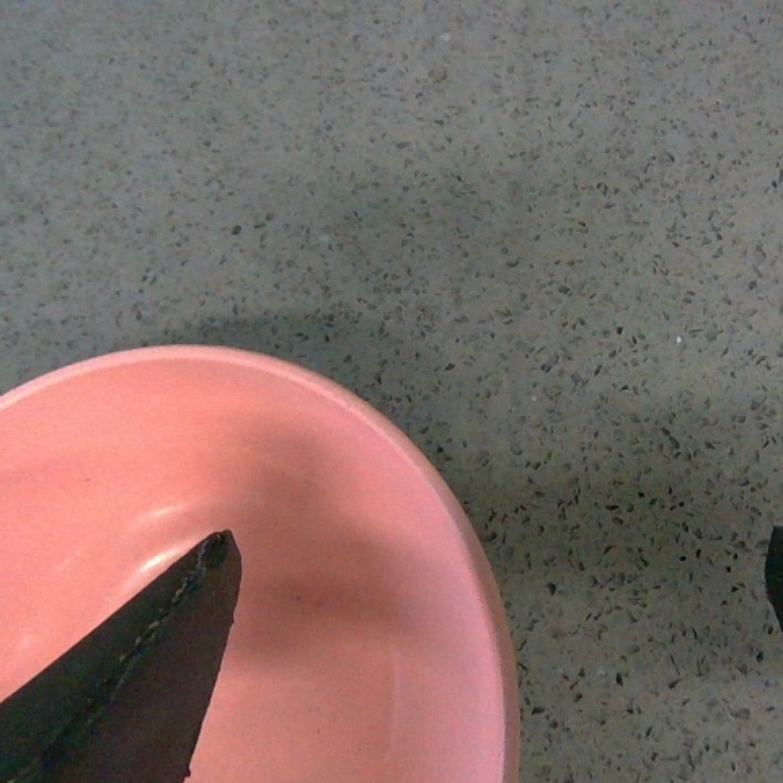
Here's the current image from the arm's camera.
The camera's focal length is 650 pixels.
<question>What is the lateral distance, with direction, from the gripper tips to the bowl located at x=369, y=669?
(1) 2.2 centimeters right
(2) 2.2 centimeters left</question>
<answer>2</answer>
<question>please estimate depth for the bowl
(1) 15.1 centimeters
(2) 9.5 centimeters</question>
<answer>1</answer>
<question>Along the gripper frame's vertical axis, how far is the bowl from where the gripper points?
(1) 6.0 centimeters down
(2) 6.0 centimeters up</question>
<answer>1</answer>
